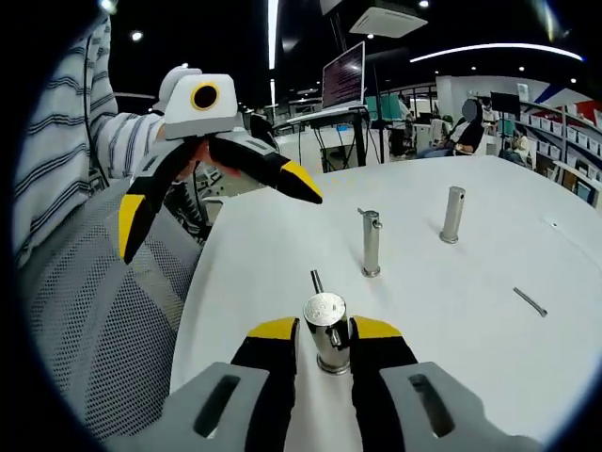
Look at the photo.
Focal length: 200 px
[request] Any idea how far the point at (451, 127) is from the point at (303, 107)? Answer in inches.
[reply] 150.5
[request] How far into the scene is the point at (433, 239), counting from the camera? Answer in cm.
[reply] 21.0
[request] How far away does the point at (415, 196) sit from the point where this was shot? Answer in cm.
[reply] 32.2
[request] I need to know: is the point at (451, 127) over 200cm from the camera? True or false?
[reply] True.
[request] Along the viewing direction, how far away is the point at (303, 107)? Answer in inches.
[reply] 187.3
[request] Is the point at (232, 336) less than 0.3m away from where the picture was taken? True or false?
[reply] True.
